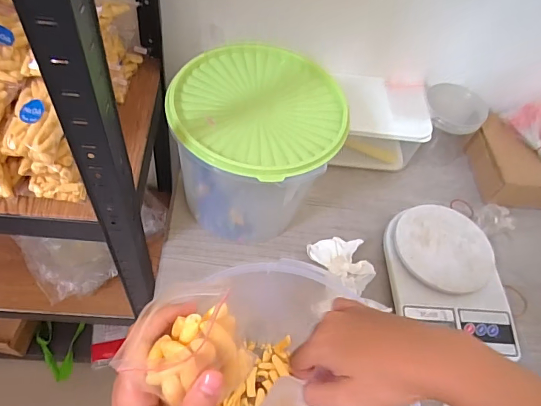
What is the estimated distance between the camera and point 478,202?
686mm

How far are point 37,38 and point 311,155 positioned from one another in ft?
0.91

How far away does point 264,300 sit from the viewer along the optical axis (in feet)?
1.68

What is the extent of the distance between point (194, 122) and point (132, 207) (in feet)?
0.42

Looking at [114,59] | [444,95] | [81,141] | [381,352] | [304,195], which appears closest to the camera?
[381,352]

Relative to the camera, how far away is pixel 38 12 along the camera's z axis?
24.6cm

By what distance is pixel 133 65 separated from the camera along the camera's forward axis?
59.2 centimetres

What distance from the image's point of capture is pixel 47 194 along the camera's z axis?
45.2cm

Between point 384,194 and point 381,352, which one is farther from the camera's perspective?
point 384,194

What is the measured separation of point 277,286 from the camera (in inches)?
20.28

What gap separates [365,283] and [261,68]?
318mm

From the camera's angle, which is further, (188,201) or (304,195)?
(304,195)

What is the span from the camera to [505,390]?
247 millimetres

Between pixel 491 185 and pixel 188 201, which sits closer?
pixel 188 201

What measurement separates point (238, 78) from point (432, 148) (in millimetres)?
422

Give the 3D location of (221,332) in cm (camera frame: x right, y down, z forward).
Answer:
(-2.8, 7.4, 22.8)

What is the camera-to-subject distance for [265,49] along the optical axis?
0.53 meters

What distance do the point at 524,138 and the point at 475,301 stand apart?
0.31 meters

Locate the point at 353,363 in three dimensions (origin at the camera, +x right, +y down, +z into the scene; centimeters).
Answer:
(5.3, 10.4, 26.8)

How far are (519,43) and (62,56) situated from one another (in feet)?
4.75

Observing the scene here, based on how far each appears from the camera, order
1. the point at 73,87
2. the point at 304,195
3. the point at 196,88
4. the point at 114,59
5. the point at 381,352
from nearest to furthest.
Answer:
the point at 381,352
the point at 73,87
the point at 196,88
the point at 114,59
the point at 304,195

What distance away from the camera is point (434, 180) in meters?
0.71

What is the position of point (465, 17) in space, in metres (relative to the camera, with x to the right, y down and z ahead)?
(0.630, -0.604, 1.412)
